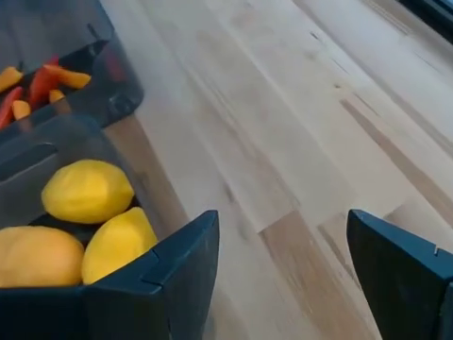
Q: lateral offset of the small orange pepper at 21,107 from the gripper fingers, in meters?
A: 0.259 m left
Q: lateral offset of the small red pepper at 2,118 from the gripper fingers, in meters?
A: 0.276 m left
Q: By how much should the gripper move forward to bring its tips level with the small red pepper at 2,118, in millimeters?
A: 213 mm
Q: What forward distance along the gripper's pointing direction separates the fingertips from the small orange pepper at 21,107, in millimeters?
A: 221 mm
